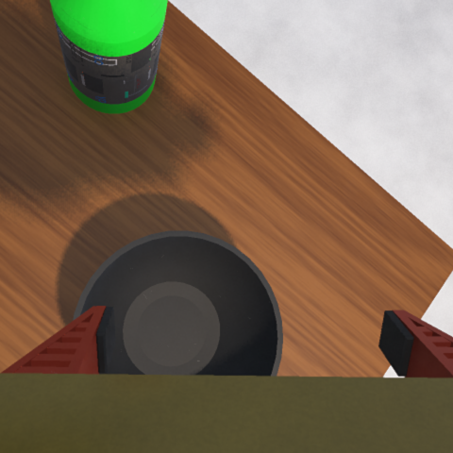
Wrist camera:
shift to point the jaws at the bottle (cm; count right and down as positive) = (-5.5, -7.9)
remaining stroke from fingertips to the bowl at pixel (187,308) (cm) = 12.6
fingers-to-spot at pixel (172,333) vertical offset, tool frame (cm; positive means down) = +7.6
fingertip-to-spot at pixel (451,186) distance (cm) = 25.7
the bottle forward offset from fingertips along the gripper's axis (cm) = 11.3
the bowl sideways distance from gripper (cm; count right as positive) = -2.0
